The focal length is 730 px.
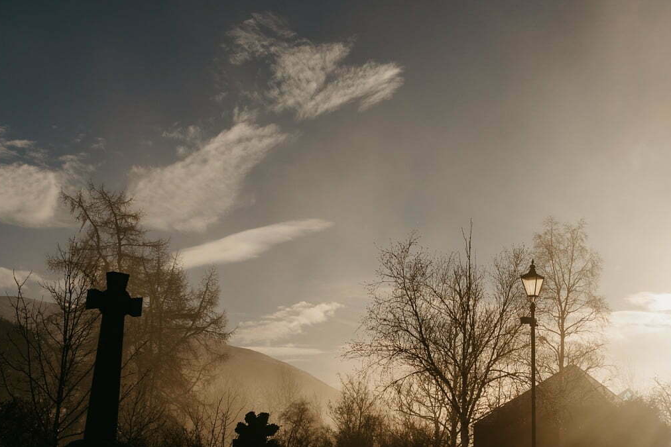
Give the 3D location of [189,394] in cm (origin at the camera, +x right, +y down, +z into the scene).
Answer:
(-785, 952, 4224)

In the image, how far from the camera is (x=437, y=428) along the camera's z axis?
34.4 metres

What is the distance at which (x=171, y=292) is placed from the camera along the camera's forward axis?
137 ft

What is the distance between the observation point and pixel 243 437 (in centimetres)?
2409

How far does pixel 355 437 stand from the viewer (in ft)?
117

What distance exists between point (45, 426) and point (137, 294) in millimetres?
19107

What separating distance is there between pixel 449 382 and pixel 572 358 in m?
6.64

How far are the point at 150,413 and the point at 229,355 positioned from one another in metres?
9.66

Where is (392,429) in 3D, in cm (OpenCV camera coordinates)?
(323, 1143, 4032)

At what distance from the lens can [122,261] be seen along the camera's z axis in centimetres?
4067

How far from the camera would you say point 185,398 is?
42.1m

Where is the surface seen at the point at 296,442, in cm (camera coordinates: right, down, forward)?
(-164, 1010, 3428)

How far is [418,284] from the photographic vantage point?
106 feet

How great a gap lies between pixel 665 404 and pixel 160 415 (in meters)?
39.0

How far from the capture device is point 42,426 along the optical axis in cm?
2056

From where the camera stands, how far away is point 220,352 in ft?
141

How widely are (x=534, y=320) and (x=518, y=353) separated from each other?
10.8 metres
